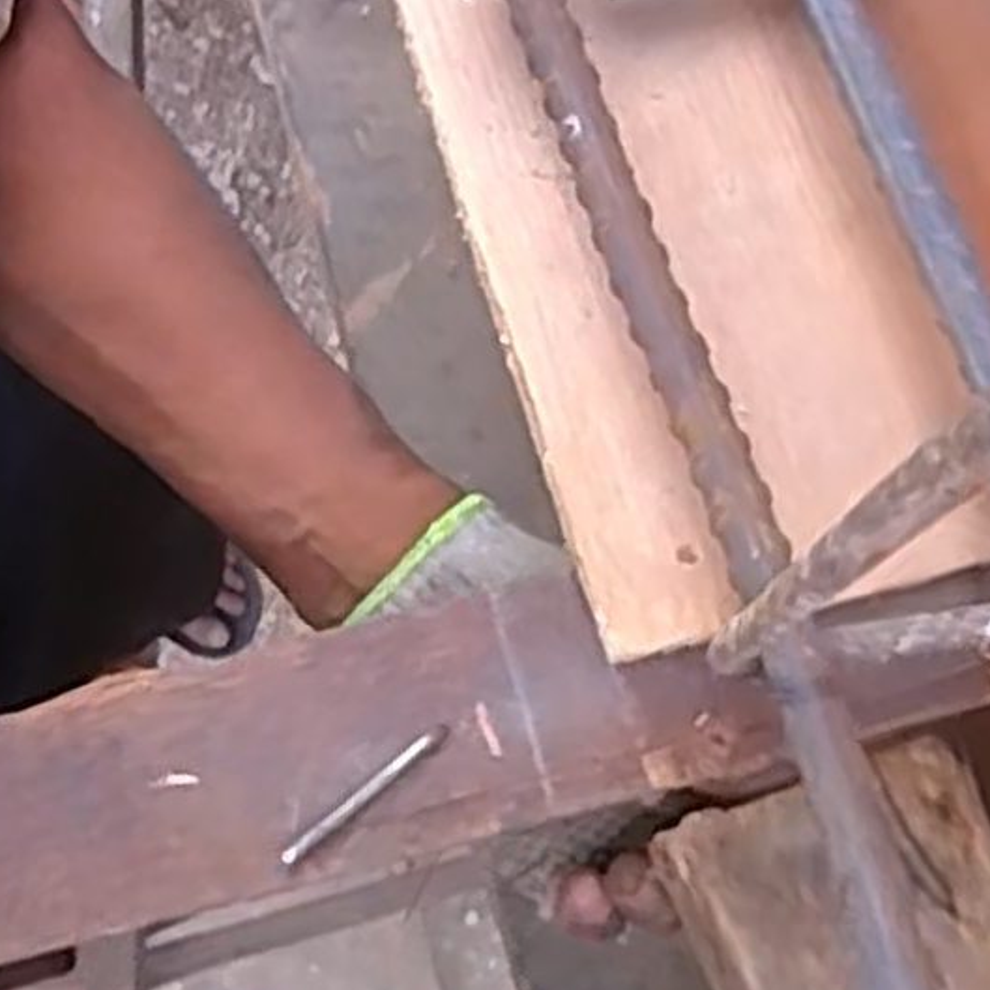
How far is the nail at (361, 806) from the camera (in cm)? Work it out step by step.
Edges: (282, 866), (445, 730)
Actual size: about 4.3 cm
Size in pixels = sqrt((445 - 282)^2 + (866 - 730)^2) = 212 px
Focal length: about 1440 px
Depth = focal length * actual size / size in pixels = 1440 * 4.3 / 212 = 29.2 cm
